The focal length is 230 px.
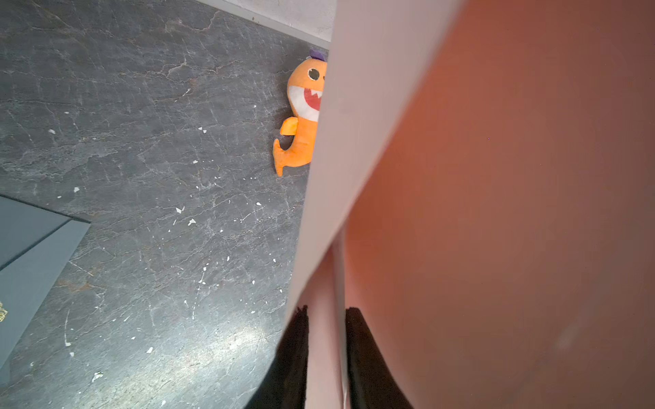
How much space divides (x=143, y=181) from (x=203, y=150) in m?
0.094

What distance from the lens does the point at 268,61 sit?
1.552 ft

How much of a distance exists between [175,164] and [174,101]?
0.095 metres

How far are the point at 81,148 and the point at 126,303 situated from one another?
196 mm

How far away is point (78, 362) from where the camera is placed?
0.272m

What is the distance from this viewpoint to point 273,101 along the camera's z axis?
471mm

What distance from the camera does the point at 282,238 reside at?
17.85 inches

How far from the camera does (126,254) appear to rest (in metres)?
0.308

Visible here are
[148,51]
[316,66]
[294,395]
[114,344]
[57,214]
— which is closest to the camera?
[294,395]

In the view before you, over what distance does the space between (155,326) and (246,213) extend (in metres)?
0.195

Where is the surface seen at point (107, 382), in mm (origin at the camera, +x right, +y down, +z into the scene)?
(-273, 219, 286)

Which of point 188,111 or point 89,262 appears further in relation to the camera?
point 188,111

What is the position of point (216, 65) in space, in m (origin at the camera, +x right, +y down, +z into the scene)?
(-0.196, -0.217, 0.407)

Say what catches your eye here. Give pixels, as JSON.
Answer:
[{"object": "envelope", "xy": [495, 212]}]

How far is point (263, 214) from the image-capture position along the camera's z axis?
434 mm

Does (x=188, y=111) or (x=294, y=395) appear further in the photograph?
(x=188, y=111)

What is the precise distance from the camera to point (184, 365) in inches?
13.20

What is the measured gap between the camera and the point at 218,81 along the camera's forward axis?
406 mm
